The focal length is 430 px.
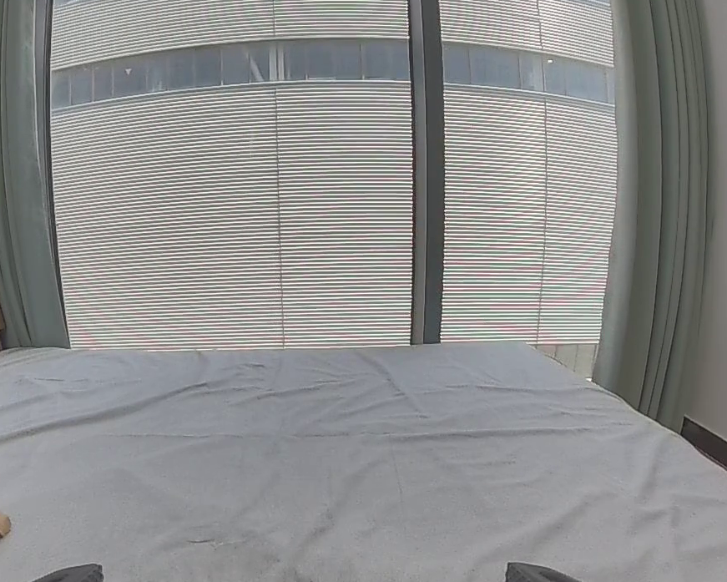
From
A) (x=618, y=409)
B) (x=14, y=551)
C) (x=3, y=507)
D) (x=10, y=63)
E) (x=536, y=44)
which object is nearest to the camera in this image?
(x=14, y=551)

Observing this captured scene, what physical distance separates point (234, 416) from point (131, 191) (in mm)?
1057

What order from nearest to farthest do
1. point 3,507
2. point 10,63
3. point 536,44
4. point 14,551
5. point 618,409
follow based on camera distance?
1. point 14,551
2. point 3,507
3. point 618,409
4. point 10,63
5. point 536,44

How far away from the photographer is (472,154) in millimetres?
1512

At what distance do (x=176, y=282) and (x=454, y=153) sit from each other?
3.610 feet

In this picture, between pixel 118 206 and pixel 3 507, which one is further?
pixel 118 206

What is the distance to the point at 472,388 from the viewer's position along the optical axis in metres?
1.06

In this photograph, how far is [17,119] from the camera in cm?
119.4

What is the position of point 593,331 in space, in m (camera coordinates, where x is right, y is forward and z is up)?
(0.908, 1.617, -0.140)

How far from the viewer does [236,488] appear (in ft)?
1.96

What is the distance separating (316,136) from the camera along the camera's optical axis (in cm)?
153.8

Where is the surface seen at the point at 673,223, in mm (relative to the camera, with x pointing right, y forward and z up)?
(1133, 1428, 270)

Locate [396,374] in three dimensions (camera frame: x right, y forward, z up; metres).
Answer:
(0.093, 1.161, -0.223)

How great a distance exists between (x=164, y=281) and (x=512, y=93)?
1.45 meters

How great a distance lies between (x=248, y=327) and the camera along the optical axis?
156.7 centimetres

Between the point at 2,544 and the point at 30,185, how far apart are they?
1.31 m

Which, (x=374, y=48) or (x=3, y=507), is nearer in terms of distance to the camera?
(x=3, y=507)

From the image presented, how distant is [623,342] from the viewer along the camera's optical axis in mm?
1492

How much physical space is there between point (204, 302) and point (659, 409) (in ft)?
5.92

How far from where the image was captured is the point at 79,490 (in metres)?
0.55

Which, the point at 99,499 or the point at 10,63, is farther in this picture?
the point at 10,63

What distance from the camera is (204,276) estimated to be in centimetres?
152.8

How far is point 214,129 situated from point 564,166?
1.28 metres
